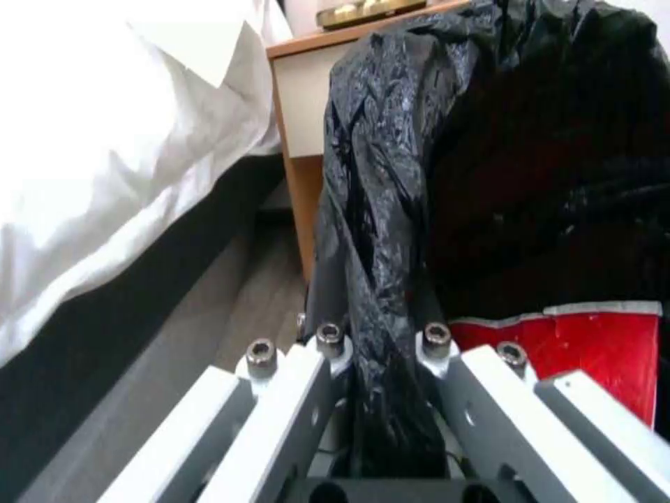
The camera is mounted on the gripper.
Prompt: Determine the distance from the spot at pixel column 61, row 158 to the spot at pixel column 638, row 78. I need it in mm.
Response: 419 mm.

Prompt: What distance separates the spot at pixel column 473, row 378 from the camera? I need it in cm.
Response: 8.2 cm.

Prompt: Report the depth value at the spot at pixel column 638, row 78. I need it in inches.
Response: 5.8 in.

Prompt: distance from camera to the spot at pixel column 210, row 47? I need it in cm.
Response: 38.7 cm.

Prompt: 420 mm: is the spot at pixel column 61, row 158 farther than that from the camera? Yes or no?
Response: No.

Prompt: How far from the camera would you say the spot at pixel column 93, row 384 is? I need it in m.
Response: 0.402 m.

